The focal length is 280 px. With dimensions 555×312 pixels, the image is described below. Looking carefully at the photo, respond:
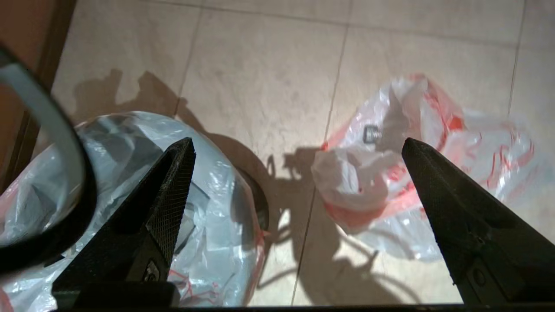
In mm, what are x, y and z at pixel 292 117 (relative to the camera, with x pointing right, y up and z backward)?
(27, 69, -501)

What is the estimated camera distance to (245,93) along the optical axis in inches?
20.62

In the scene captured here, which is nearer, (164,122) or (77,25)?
(164,122)

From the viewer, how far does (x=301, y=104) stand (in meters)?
0.50

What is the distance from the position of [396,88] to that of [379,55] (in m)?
0.10

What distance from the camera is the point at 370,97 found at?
48.2cm

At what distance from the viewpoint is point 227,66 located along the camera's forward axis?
1.770ft

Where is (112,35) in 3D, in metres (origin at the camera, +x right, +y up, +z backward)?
(-0.362, 0.264, -0.605)

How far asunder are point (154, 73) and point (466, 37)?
23.25 inches

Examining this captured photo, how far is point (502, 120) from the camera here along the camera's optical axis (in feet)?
1.45

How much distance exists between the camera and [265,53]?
0.53 m

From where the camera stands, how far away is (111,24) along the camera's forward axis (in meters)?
0.61

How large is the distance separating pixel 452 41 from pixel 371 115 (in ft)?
0.67

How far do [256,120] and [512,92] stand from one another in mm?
430

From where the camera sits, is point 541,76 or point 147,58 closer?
point 541,76

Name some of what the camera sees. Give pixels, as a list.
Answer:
- bin [256,207]
- limp new bag [390,181]
- full bag [115,167]

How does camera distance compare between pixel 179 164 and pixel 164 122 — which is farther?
pixel 164 122

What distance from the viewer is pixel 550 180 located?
42.1cm
